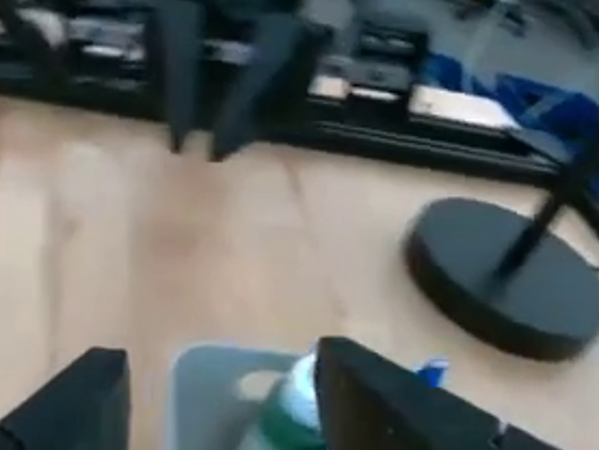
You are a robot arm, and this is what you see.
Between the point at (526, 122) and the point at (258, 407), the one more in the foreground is the point at (258, 407).
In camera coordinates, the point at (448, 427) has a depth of 7.9 centimeters.
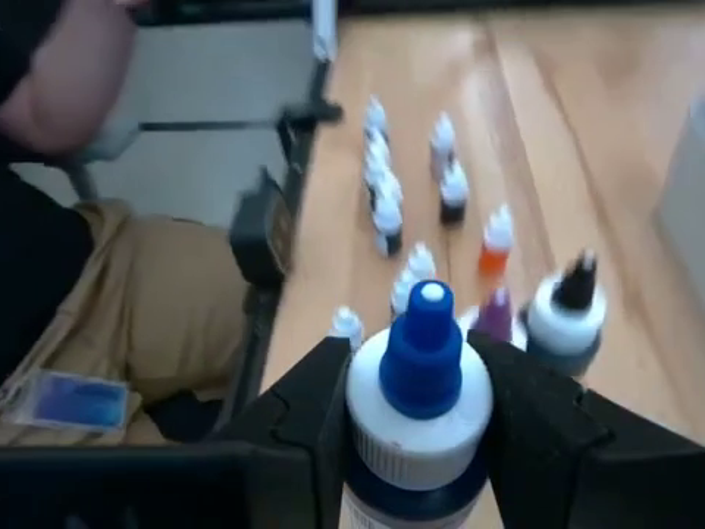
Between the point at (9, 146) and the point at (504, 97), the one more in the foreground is the point at (504, 97).
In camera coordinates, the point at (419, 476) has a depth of 8.3 centimeters.
